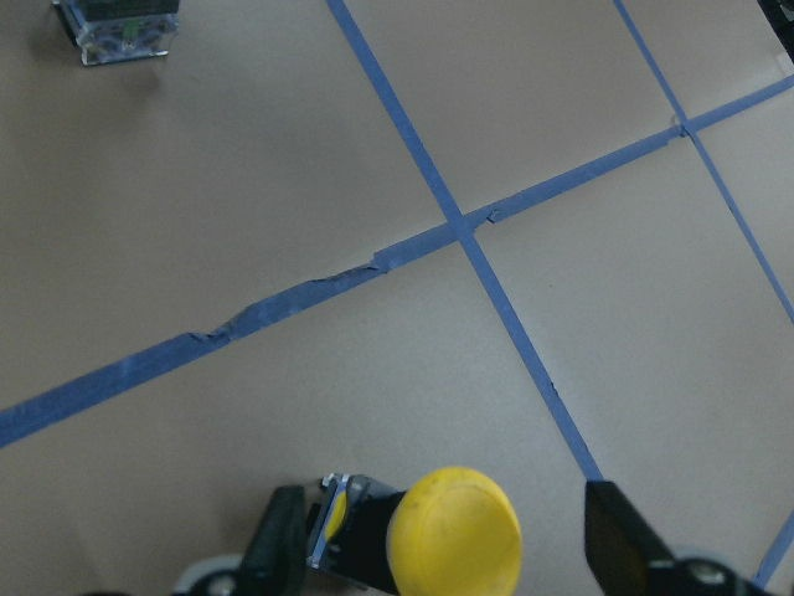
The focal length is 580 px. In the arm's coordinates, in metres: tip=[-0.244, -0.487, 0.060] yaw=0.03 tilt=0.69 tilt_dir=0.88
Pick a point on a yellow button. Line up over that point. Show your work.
Yellow button: at (454, 535)
Spot straight below the gripper: (442, 505)
Gap right in the picture ≈ -0.009 m, after correcting for the viewing angle (in raw pixels, the point is right of the landing spot)
Gap up in the picture ≈ -0.008 m
Picture right, in the arm's axes = (cos(yaw), sin(yaw)) = (cos(0.03), sin(0.03)) = (1.000, 0.030)
Picture up, in the arm's axes = (-sin(yaw), cos(yaw)) = (-0.030, 1.000)
Move = gap right × picture right + gap up × picture up = -0.009 × (1.000, 0.030) + (-0.008) × (-0.030, 1.000) = (-0.009, -0.008) m
New position = tip + move = (-0.244, -0.487) + (-0.009, -0.008) = (-0.253, -0.495) m
Length of the move = √((-0.009)² + (-0.008)²) = 0.012 m
Already lined up (within 0.02 m)? 0.012 < 0.02, so yes
